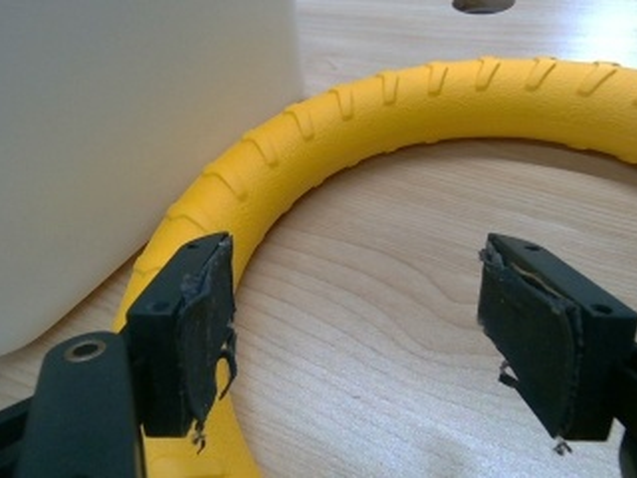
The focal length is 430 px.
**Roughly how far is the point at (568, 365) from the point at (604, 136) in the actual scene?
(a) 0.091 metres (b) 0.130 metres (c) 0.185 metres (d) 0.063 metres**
(c) 0.185 metres

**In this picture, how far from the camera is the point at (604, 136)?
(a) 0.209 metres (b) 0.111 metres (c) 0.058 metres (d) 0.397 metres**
(a) 0.209 metres

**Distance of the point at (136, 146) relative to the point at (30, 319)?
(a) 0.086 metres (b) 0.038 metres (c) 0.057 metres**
(a) 0.086 metres

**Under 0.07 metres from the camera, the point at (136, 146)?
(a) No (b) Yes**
(a) No

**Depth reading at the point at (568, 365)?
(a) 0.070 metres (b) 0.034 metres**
(a) 0.070 metres

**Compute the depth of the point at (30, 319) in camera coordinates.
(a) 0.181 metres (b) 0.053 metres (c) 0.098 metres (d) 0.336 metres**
(a) 0.181 metres

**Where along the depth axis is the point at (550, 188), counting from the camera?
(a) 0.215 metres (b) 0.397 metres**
(a) 0.215 metres

